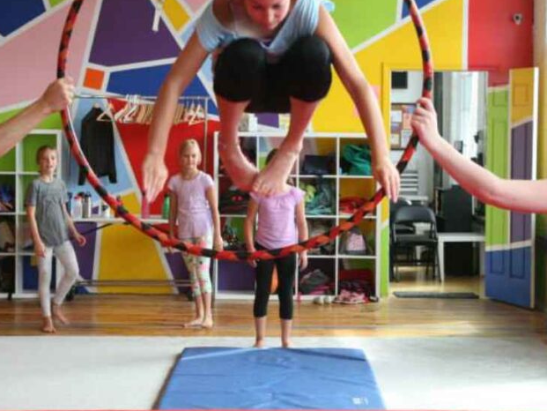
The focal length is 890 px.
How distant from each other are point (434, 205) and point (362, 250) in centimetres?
273

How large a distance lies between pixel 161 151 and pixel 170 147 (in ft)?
17.4

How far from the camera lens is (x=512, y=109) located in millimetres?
7906

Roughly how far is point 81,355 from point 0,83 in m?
3.22

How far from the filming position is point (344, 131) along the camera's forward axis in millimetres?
8139

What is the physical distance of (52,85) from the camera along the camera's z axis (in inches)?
88.7

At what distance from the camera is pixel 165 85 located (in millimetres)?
2777

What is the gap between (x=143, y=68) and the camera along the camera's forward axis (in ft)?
26.2

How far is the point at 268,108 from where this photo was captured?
3158mm

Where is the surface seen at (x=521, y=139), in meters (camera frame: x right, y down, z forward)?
(2.16, -0.57, 7.72)

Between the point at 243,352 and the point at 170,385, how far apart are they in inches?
34.5

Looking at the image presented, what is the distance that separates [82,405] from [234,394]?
80 centimetres

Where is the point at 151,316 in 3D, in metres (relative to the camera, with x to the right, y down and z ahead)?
(-0.98, 0.89, 7.17)

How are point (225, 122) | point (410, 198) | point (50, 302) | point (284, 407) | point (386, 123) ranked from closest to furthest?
point (225, 122) < point (284, 407) < point (50, 302) < point (386, 123) < point (410, 198)

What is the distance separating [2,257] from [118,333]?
2.19 meters

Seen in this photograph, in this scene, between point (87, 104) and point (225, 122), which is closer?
point (225, 122)

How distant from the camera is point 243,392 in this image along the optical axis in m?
4.78

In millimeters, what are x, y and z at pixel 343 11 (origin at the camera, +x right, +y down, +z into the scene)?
(634, -1767, 8002)

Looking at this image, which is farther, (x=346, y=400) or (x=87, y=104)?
(x=87, y=104)

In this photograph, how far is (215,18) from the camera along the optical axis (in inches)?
108

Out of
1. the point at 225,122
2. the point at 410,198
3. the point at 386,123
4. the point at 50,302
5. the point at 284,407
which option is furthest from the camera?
the point at 410,198

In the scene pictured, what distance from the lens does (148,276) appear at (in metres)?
8.22

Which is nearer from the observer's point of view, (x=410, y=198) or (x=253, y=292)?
(x=253, y=292)
